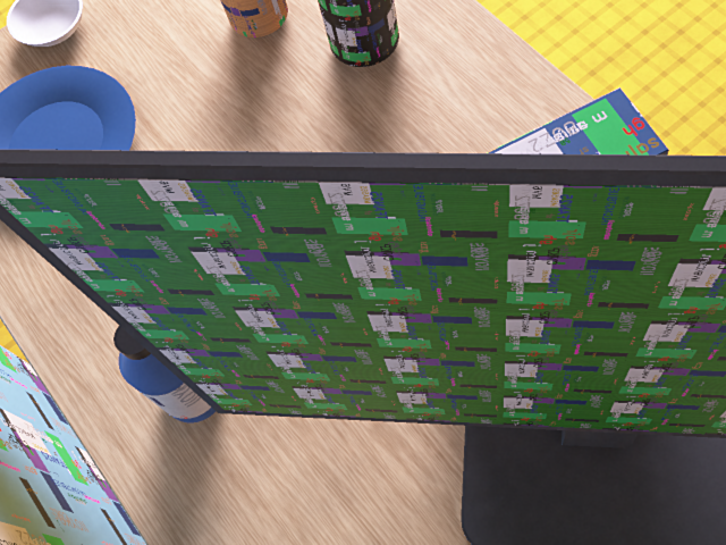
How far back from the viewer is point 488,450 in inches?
28.27

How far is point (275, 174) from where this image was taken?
321 mm

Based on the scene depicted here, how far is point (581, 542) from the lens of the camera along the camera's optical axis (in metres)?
0.68

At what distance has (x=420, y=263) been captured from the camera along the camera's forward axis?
38.1cm

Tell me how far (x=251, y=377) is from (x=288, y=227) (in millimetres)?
233

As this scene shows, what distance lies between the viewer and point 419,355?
499mm

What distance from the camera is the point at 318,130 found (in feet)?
2.92

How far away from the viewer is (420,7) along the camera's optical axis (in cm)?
93.9

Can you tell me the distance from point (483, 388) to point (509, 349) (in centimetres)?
8.1

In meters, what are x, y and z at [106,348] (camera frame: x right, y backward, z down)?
(-0.244, -0.820, 0.072)

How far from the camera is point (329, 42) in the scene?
2.980ft

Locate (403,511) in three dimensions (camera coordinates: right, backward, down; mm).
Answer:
(34, -717, 202)

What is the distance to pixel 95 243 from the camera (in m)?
0.39

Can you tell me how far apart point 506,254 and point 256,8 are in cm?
63.1

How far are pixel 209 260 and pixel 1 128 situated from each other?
2.109 ft

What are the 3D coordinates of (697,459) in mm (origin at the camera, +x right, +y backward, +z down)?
(275, -690, 154)

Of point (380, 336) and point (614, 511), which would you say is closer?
point (380, 336)

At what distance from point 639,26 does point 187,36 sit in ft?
4.12

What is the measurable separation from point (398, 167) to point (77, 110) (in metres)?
0.72
